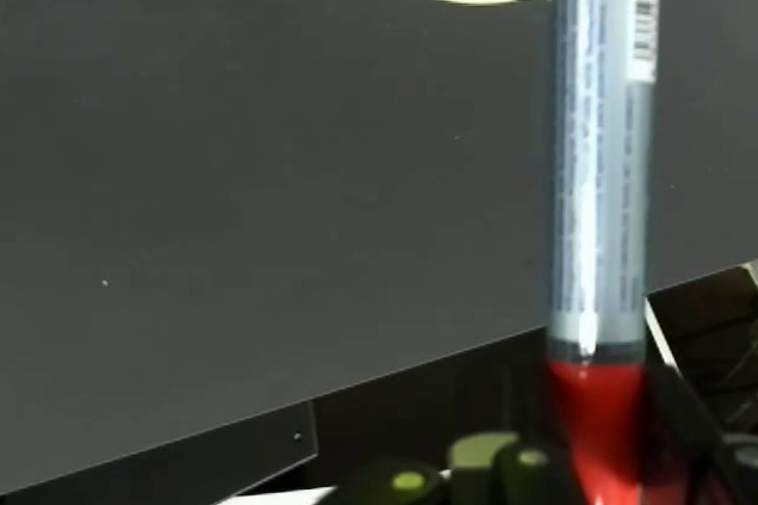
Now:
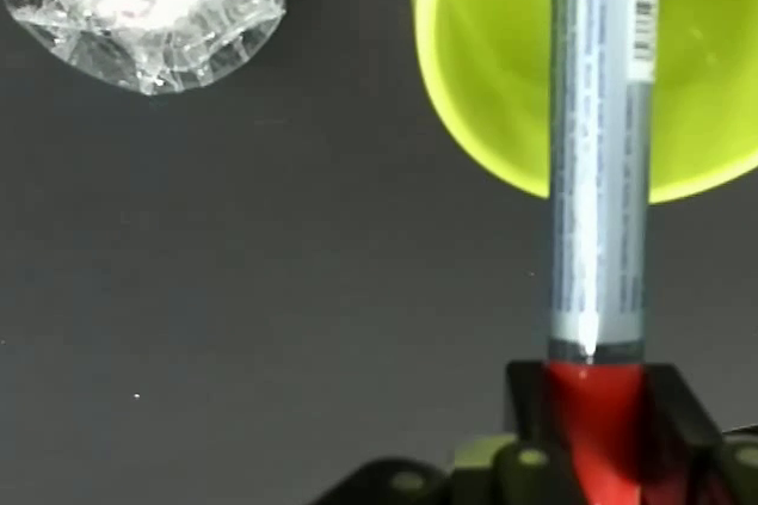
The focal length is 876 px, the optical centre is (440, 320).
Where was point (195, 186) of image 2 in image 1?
[140, 61]
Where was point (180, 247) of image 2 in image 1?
[132, 124]
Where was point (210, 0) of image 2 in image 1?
out of view
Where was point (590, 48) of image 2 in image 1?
moved
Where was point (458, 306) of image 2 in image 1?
[394, 172]
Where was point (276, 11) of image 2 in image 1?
out of view
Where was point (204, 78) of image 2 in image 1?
out of view
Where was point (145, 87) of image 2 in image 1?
out of view
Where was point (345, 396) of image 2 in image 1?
[298, 271]
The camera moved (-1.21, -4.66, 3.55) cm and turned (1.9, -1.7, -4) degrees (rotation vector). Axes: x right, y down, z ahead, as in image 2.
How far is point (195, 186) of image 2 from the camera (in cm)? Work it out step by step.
Same point in image 1: (140, 61)
Lens distortion: small
Corrected for the turn = (140, 61) rotated by (-1.9, 1.7, 4) degrees = (189, 76)
Parallax in y = 76 - 186 = -110 px
Pixels from centre = 76 - 320 = -244 px
Depth = (focal length * move down - pixels from centre * move ahead) / parallax = (876 * (-4.66) - (-244) * 3.55) / (-110) = (-4082.16 - (-866.2)) / (-110) = -3215.96 / (-110) = 29.2 cm
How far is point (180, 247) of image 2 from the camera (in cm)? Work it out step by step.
Same point in image 1: (132, 124)
Lens distortion: small
Corrected for the turn = (132, 124) rotated by (-1.9, 1.7, 4) degrees = (176, 136)
Parallax in y = 136 - 247 = -111 px
Pixels from centre = 136 - 320 = -184 px
Depth = (focal length * move down - pixels from centre * move ahead) / parallax = (876 * (-4.66) - (-184) * 3.55) / (-111) = (-4082.16 - (-653.2)) / (-111) = -3428.96 / (-111) = 30.9 cm
